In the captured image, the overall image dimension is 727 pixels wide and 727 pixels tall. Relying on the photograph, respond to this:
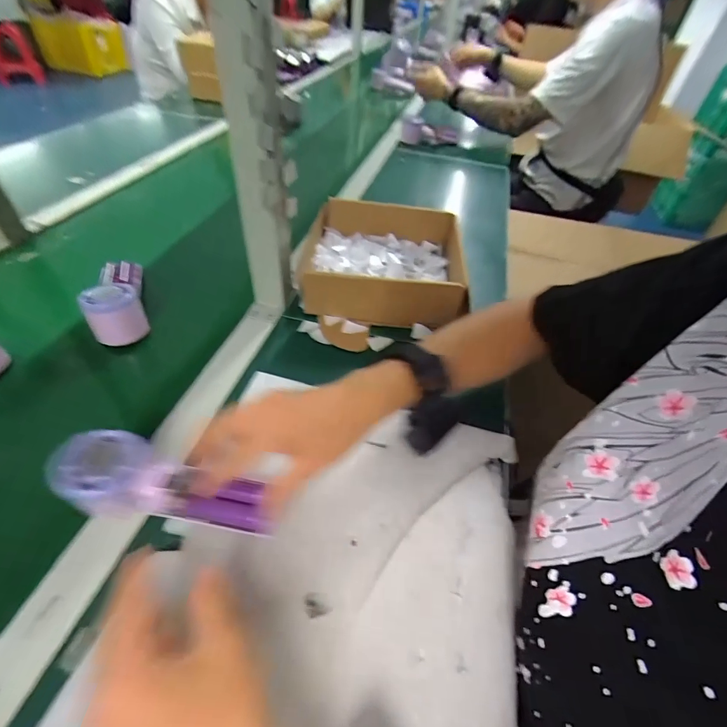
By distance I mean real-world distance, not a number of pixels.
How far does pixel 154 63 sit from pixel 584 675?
6.280ft

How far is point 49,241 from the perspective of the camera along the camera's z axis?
60.0 cm

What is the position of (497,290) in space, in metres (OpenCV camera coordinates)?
(0.220, -0.120, 0.633)

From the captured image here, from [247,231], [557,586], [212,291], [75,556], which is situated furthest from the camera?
[212,291]

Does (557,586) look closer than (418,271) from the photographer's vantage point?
Yes

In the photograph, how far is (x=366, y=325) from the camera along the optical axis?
1.671ft

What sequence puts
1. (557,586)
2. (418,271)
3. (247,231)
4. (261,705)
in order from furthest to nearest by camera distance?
(418,271)
(247,231)
(557,586)
(261,705)

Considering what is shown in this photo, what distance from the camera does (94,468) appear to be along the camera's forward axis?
0.295 meters

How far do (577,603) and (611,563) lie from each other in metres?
0.031

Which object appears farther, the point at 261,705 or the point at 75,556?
the point at 75,556

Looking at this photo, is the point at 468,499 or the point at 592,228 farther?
the point at 592,228

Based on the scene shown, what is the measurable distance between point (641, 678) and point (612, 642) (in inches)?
0.72

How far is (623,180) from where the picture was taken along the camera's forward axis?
1309mm

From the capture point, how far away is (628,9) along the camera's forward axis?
907mm

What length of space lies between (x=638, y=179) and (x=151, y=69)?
1.789 m

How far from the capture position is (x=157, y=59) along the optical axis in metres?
1.351

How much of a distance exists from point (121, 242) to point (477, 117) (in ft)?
3.014

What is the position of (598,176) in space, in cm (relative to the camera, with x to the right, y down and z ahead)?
(66.5, -52.7, 108.8)

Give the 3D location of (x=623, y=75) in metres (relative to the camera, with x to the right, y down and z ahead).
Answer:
(0.665, -0.734, 0.984)

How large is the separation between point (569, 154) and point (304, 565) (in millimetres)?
1256

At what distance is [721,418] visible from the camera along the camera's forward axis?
197 mm

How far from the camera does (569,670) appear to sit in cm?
20.6

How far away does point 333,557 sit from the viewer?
0.308m
